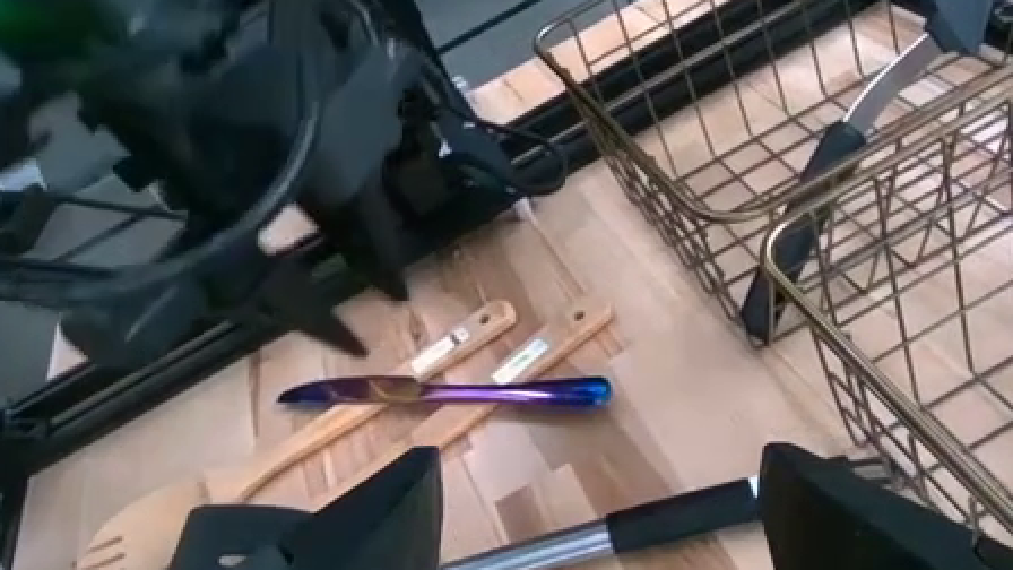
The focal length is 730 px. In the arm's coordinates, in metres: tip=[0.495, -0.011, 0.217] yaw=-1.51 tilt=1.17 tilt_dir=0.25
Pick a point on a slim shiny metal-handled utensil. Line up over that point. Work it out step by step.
Slim shiny metal-handled utensil: pixel (582, 392)
Where the gripper would land: below the image
Error right in the image ≈ -0.071 m
Error up in the image ≈ 0.187 m
Image right, in the arm's axes = (cos(yaw), sin(yaw)) = (cos(-1.51), sin(-1.51)) = (0.061, -0.998)
Image up, in the arm's axes = (-sin(yaw), cos(yaw)) = (0.998, 0.061)
Move = error right × image right + error up × image up = -0.071 × (0.061, -0.998) + 0.187 × (0.998, 0.061) = (0.182, 0.082) m
Goal = tip + move = (0.495, -0.011) + (0.182, 0.082) = (0.677, 0.071) m
Length of the move = √(0.182² + 0.082²) = 0.200 m
Already lined up (within 0.02 m)? 0.200 ≥ 0.02, so no
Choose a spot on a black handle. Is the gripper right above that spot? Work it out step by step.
Black handle: pixel (702, 512)
Where the gripper would land: below the image
Error right in the image ≈ -0.020 m
Error up in the image ≈ 0.105 m
Image right, in the arm's axes = (cos(yaw), sin(yaw)) = (cos(-1.51), sin(-1.51)) = (0.061, -0.998)
Image up, in the arm's axes = (-sin(yaw), cos(yaw)) = (0.998, 0.061)
Move = error right × image right + error up × image up = -0.020 × (0.061, -0.998) + 0.105 × (0.998, 0.061) = (0.104, 0.026) m
Goal = tip + move = (0.495, -0.011) + (0.104, 0.026) = (0.599, 0.015) m
Length of the move = √(0.104² + 0.026²) = 0.107 m
Lined up (within 0.02 m)? 0.107 ≥ 0.02, so no
